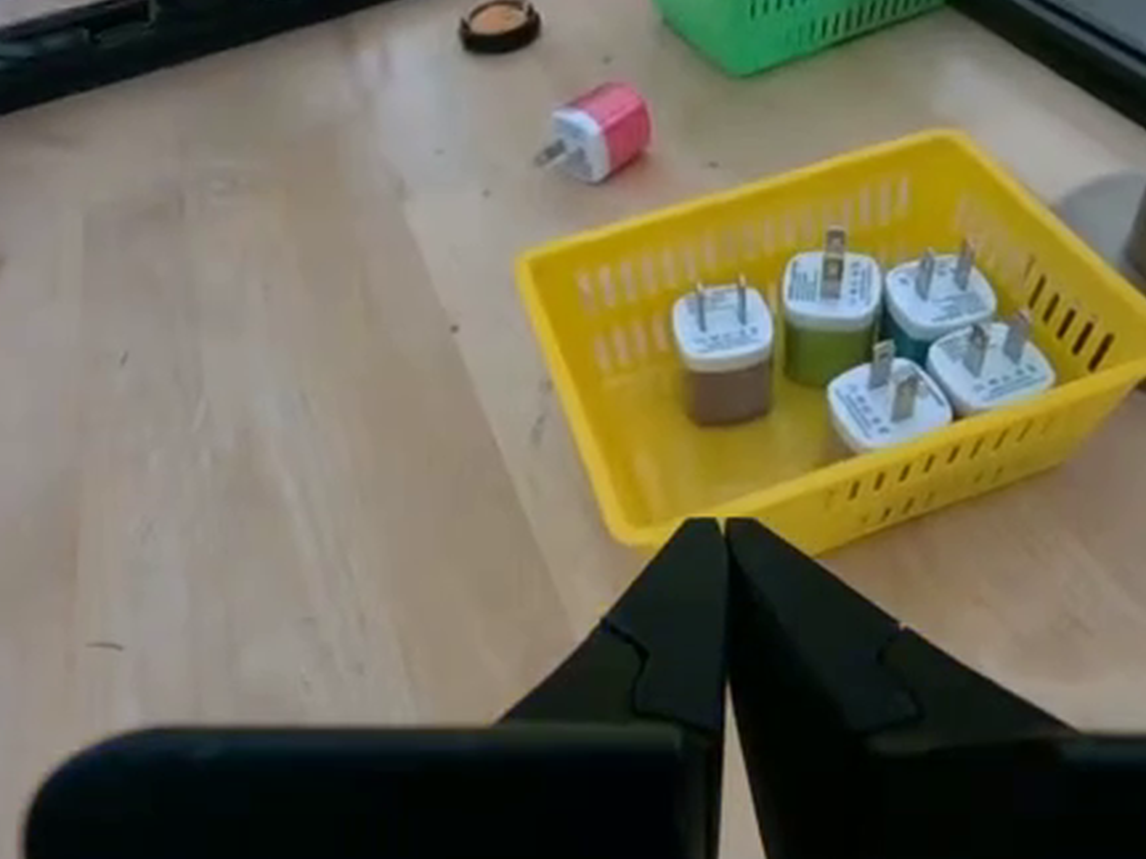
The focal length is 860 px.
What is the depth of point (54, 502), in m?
0.296
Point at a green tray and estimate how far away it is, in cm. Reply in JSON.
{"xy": [765, 14], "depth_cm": 39.5}
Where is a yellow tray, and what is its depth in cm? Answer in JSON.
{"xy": [916, 192], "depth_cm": 28.6}
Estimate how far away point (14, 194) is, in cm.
42.7
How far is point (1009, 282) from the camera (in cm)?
26.5
